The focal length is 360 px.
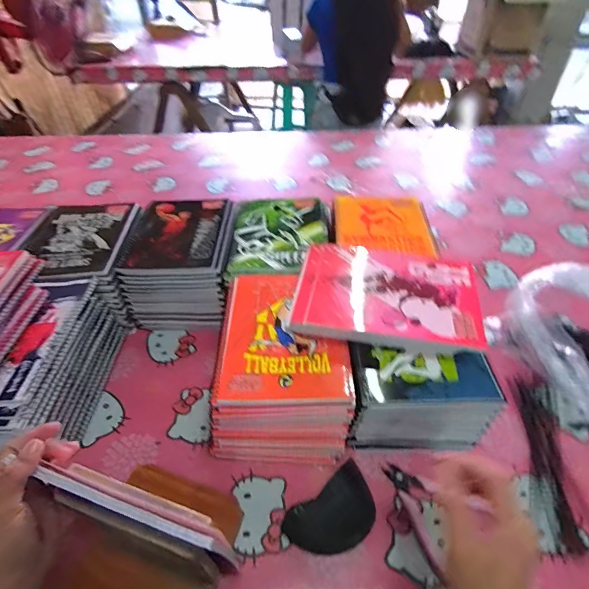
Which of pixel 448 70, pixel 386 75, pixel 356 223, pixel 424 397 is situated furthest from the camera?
pixel 448 70

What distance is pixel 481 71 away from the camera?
6.211ft

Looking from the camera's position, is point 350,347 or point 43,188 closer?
point 350,347

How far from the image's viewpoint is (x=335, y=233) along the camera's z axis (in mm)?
594

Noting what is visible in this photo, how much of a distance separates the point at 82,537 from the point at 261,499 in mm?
199

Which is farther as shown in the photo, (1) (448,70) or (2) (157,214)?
(1) (448,70)

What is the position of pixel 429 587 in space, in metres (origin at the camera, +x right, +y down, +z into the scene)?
(0.134, 0.292, 0.360)

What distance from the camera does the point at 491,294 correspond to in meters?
0.66

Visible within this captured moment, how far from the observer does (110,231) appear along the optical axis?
0.61 m

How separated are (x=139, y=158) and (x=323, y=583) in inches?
44.80

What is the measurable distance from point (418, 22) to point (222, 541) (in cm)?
264.2

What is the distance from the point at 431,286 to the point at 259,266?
0.25 m

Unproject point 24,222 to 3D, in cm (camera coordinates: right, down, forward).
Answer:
(-48.2, -12.8, 64.5)

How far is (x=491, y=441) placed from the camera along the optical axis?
45.8cm

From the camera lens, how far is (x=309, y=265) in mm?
496

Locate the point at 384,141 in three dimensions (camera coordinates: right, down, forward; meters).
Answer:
(0.285, -0.482, 1.139)

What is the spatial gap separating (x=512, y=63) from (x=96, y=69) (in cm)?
214.3

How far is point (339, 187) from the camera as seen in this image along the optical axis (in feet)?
3.01

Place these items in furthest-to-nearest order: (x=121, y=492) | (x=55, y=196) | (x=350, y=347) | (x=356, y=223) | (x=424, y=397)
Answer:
(x=55, y=196) → (x=356, y=223) → (x=350, y=347) → (x=424, y=397) → (x=121, y=492)

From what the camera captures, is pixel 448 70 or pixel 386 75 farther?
pixel 448 70

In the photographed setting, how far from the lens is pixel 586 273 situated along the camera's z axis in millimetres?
484

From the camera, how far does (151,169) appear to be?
102.1 centimetres

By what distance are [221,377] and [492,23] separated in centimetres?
217.8
